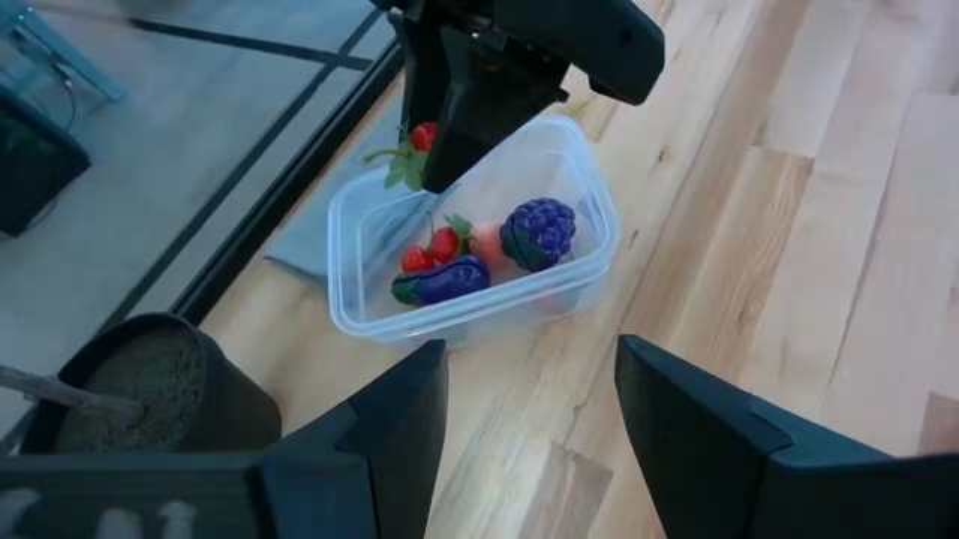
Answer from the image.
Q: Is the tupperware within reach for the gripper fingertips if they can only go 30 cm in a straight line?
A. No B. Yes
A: B. Yes
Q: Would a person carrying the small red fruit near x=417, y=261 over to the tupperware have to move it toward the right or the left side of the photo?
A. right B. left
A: A. right
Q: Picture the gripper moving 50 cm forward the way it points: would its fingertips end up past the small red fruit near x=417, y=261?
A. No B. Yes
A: B. Yes
